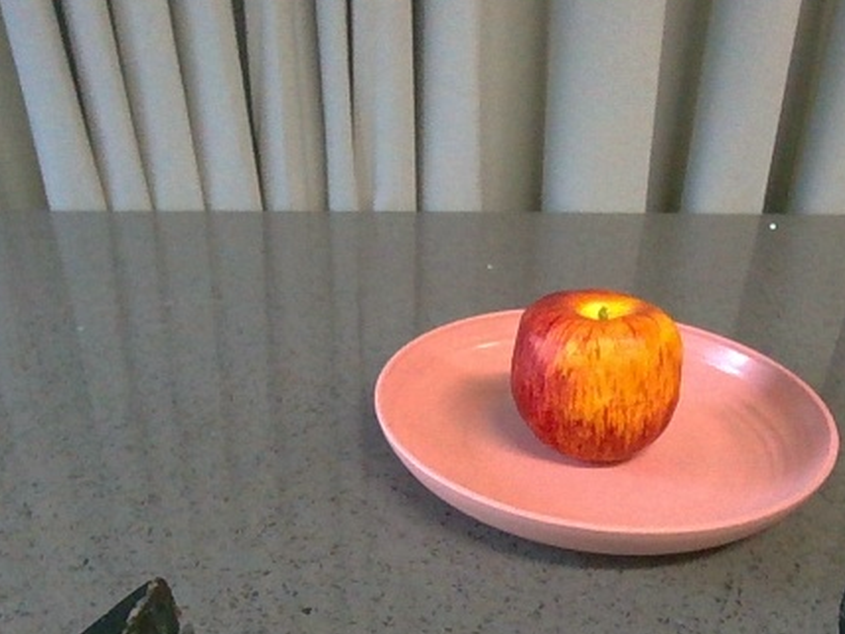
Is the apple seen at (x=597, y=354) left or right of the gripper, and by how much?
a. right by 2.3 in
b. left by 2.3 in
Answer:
a. right by 2.3 in
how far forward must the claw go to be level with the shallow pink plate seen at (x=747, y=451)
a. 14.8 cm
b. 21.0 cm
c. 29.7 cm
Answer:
b. 21.0 cm
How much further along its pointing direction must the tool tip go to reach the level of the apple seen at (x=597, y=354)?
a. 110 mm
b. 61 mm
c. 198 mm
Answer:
c. 198 mm
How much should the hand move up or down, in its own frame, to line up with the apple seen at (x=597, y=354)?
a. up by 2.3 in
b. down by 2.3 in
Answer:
b. down by 2.3 in
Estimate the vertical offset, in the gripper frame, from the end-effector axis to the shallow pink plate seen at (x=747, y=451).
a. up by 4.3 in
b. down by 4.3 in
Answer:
b. down by 4.3 in
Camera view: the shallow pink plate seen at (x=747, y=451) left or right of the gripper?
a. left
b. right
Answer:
b. right
